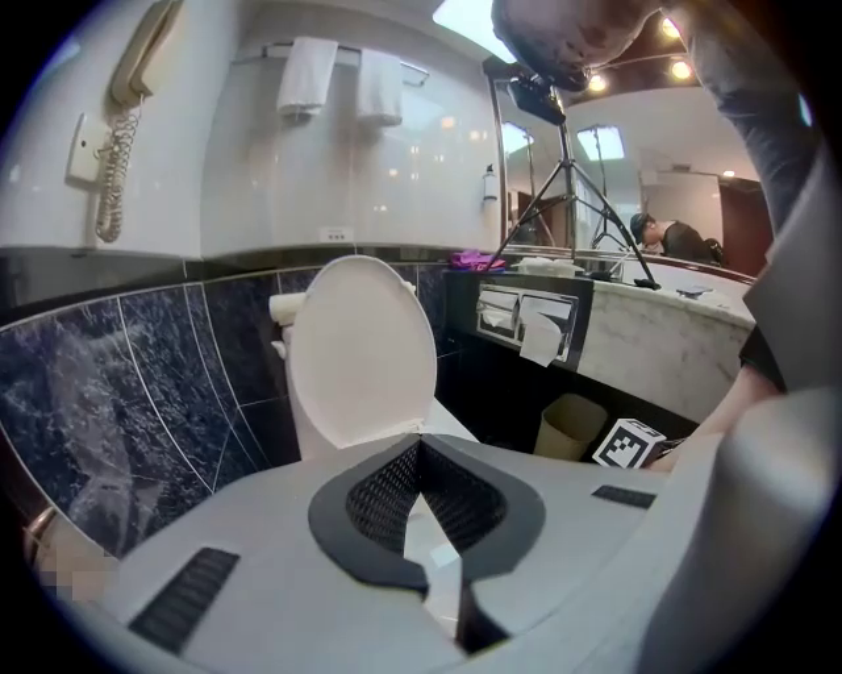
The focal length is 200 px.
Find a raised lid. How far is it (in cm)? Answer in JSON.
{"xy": [362, 349], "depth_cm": 45.2}
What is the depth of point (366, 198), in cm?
55.4
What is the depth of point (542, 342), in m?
0.477
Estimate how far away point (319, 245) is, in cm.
53.0
